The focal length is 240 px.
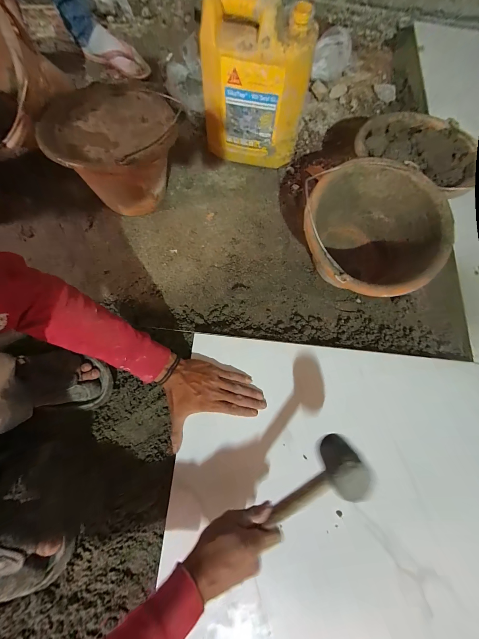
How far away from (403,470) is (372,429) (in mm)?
75

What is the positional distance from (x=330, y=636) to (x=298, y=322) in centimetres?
52.2

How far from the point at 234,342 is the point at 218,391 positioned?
0.340ft

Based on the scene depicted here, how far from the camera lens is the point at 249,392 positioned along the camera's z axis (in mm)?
467

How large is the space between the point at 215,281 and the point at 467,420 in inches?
23.23

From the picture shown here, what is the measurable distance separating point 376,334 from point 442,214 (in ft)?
0.823

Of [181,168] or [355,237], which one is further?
[181,168]

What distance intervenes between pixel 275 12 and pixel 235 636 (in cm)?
103.6

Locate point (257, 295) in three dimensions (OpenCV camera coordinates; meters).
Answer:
(0.043, -0.056, 0.563)

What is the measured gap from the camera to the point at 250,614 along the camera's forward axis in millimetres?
390

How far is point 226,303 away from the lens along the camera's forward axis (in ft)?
1.825

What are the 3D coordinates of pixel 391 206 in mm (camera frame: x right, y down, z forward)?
(314, -234, 504)

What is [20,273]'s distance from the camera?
0.284 metres

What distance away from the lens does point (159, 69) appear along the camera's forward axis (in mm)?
758

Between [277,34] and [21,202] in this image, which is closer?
[277,34]

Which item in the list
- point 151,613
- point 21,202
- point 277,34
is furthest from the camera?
point 21,202

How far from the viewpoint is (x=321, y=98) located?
2.580ft

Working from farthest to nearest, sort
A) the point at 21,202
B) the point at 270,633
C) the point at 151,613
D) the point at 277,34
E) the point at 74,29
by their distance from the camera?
the point at 74,29 → the point at 21,202 → the point at 277,34 → the point at 270,633 → the point at 151,613

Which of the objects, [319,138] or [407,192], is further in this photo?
[319,138]

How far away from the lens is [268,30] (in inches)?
17.09

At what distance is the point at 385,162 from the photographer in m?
0.439

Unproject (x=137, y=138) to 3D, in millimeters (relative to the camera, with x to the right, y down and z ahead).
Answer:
(-207, -367, 493)

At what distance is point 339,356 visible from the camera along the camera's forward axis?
0.514 m
